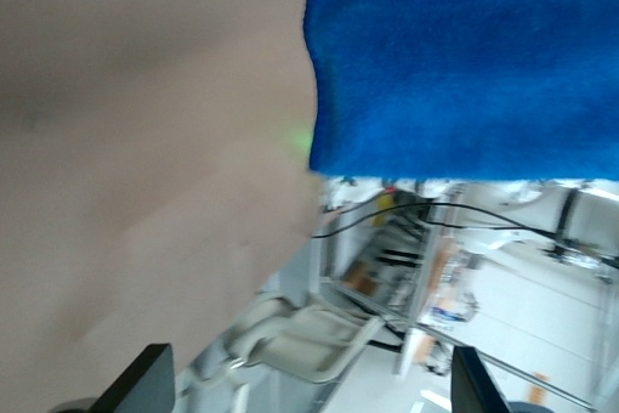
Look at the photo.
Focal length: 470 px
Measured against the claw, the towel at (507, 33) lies right.
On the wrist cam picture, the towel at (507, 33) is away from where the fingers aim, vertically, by 12.4 centimeters up.
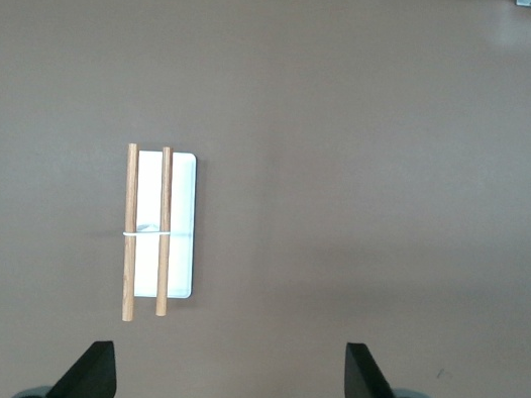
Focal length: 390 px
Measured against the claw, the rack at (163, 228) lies left.
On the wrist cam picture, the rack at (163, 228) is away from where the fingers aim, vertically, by 1.4 centimeters up.
